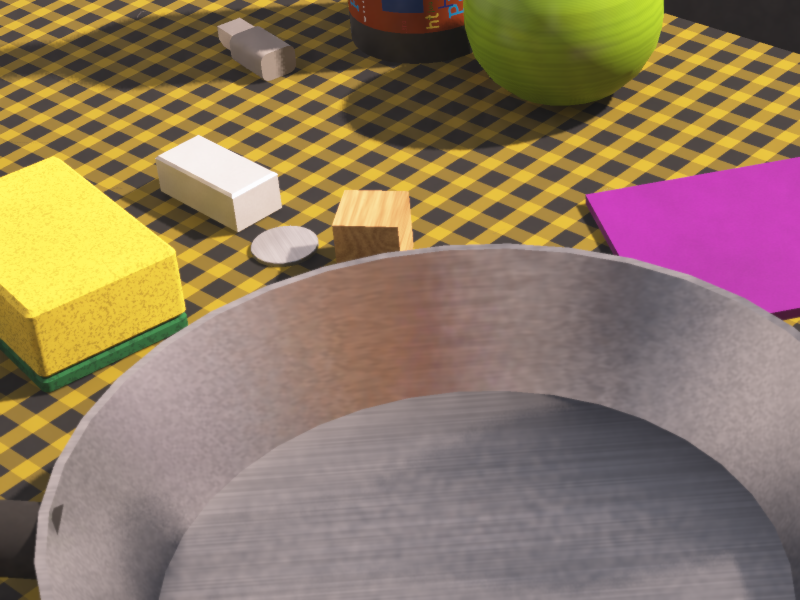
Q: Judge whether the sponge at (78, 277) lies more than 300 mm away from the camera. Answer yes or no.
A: Yes.
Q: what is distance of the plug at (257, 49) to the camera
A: 807 mm.
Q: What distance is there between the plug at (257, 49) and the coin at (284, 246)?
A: 145 mm.
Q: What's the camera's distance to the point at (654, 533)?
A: 547 mm.
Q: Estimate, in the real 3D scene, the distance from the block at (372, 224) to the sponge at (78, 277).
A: 108 mm.
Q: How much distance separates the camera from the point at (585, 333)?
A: 600 mm.
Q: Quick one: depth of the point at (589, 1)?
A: 720 mm.
